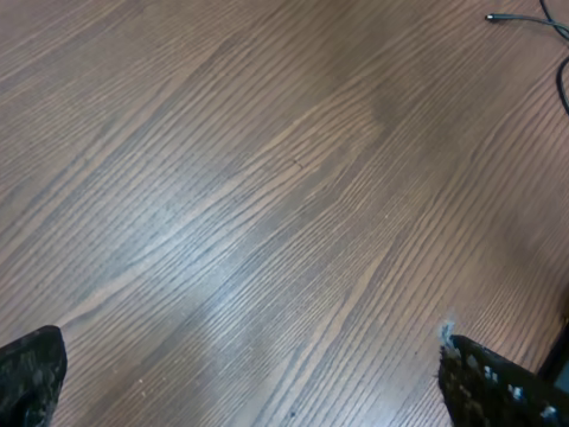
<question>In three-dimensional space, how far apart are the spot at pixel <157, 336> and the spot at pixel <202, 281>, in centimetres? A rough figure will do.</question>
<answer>Estimated: 6 centimetres.</answer>
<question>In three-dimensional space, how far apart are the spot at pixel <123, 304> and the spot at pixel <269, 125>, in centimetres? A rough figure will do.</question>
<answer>Estimated: 23 centimetres.</answer>
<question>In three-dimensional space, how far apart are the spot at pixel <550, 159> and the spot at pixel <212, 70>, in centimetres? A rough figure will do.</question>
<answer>Estimated: 42 centimetres.</answer>
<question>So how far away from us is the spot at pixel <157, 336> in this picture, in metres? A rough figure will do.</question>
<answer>I'd estimate 0.33 metres.</answer>
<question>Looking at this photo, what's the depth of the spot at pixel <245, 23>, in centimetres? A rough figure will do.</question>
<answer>Depth: 43 centimetres.</answer>
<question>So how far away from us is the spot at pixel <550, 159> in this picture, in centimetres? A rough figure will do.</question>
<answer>Around 50 centimetres.</answer>
